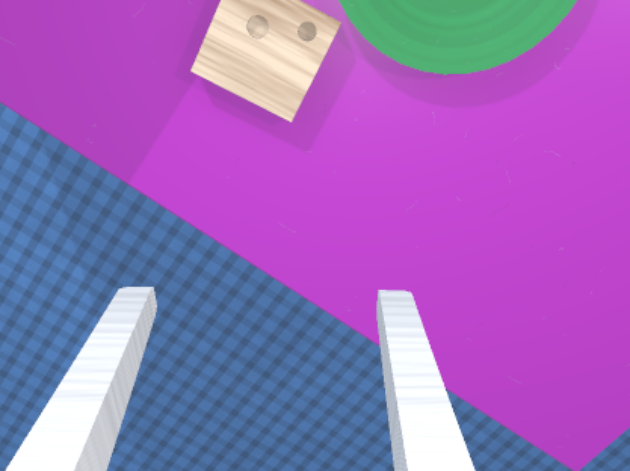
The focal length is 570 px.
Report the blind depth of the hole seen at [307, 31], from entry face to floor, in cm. 1.0
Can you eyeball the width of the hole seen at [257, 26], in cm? 1.6
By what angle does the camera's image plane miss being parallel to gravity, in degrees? 67
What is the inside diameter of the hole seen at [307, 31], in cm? 1.3
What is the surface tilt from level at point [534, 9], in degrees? 23
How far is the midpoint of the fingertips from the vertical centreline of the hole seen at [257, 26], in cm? 5.3
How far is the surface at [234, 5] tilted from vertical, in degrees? 90
